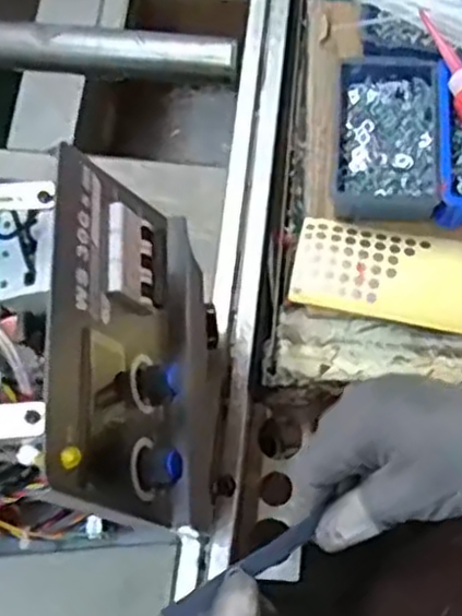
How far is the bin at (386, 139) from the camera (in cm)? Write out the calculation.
Edges: (388, 57), (386, 220)
Physical span: about 14.5 cm
Span in the image = sqrt((388 - 386)^2 + (220 - 57)^2) = 163 px
Focal length: about 760 px
Distance = focal length * physical span / span in the image = 760 * 14.5 / 163 = 67.6 cm
